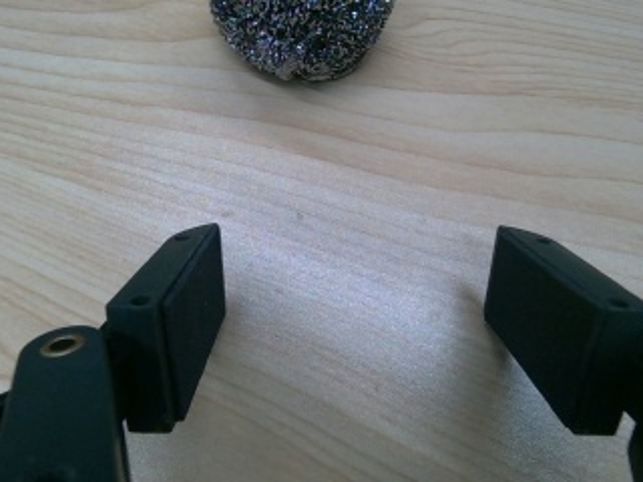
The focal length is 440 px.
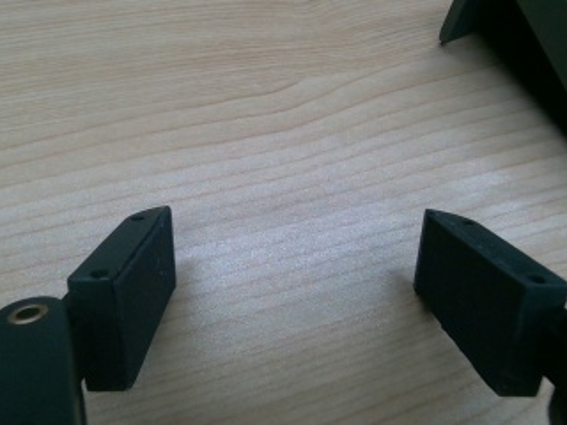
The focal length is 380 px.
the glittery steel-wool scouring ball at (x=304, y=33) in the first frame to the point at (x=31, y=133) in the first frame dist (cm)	9
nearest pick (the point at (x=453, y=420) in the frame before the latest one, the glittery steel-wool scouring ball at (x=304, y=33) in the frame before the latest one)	point at (x=453, y=420) in the frame before the latest one
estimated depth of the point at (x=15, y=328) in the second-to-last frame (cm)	10
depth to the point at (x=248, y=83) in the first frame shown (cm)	14
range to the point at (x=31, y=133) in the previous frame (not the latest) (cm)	13
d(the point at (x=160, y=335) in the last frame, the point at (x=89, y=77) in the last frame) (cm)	10
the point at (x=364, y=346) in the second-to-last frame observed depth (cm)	10
